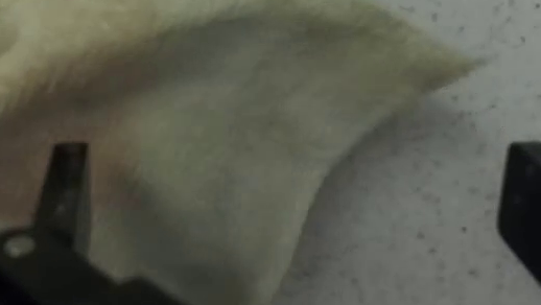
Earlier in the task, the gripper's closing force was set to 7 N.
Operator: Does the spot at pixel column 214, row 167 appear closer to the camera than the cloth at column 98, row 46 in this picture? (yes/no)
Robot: no
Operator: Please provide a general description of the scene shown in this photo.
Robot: A piece of pale, soft-looking material with a pointed corner lies on a light, speckled surface. Dark parts of a gripper are visible at the lower left and at the right edge. The image is somewhat dim and blurry.
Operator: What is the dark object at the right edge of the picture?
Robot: It appears to be part of the gripper, likely one of its fingers.
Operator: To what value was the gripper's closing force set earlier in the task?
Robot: The gripper's closing force was set to 7 N.
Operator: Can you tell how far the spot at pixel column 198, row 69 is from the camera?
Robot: About 181 mm from the camera.
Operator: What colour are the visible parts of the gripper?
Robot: Mostly black
